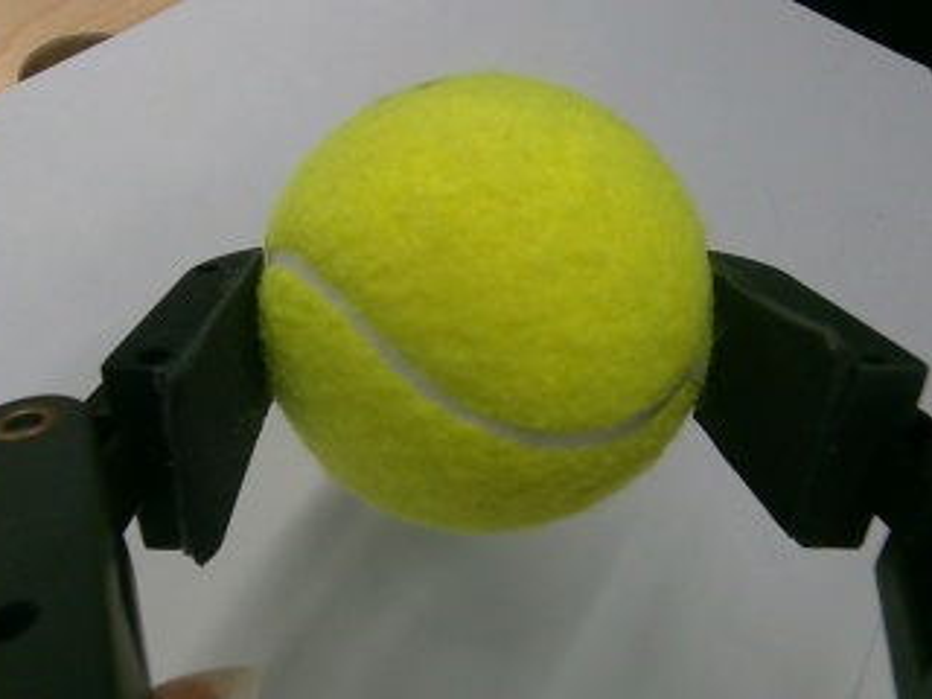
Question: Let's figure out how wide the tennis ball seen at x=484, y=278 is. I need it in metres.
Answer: 0.066 m

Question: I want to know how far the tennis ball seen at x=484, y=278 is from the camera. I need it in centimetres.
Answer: 7.8 cm

